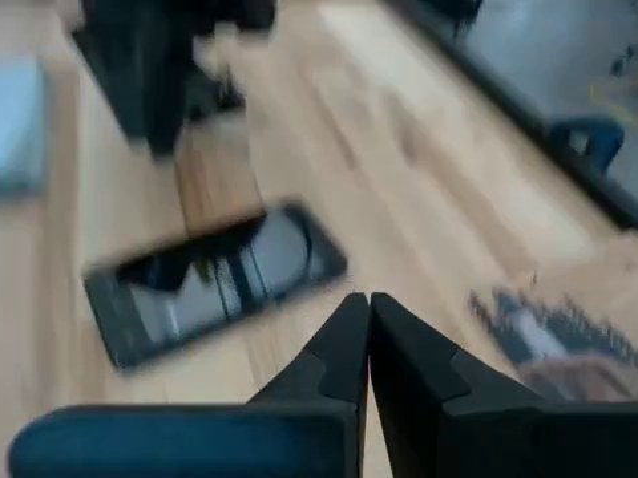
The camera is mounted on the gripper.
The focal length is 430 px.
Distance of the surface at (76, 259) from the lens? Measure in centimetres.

27.5cm

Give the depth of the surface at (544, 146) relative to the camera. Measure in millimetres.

412mm

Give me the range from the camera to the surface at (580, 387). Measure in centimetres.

24.9cm

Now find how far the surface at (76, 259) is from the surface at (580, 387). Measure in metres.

0.314m

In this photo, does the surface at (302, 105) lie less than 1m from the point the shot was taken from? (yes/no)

yes

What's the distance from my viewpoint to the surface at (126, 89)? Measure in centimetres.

25.5cm

